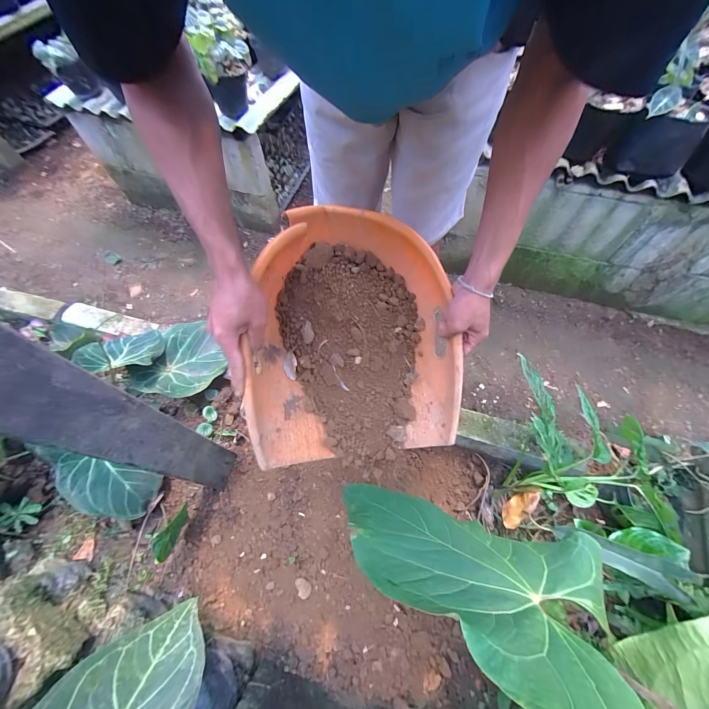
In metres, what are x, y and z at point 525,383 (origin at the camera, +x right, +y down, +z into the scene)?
(0.565, 0.096, 1.001)

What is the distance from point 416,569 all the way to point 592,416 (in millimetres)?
572

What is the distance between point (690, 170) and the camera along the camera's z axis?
2.540 feet

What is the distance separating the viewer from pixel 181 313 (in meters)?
1.152

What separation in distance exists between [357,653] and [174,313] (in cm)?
117.0

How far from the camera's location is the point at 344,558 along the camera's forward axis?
29.62 inches

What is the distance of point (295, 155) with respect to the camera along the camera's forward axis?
4.993ft

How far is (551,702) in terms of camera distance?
0.734ft

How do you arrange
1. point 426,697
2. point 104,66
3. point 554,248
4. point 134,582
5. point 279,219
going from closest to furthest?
point 104,66
point 426,697
point 134,582
point 554,248
point 279,219

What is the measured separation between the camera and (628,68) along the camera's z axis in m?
0.246

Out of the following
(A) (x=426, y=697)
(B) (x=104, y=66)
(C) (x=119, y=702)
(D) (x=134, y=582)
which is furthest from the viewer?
(D) (x=134, y=582)

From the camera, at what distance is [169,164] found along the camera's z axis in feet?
1.175

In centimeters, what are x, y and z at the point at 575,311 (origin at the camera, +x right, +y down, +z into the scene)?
(83.3, -16.1, 113.8)

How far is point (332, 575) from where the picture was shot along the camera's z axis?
2.413 ft

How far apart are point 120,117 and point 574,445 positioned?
5.585ft

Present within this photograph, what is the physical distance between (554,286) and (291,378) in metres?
1.087

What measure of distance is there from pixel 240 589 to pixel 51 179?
206.5 centimetres

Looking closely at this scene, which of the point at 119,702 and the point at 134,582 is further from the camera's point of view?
the point at 134,582

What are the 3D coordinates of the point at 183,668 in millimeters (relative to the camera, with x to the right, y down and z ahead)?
(-252, 464, 446)

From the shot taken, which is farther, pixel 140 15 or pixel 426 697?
pixel 426 697

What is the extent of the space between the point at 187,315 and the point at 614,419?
58.94 inches

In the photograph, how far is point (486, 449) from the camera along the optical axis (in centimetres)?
81.4

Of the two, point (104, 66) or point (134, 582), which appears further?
point (134, 582)
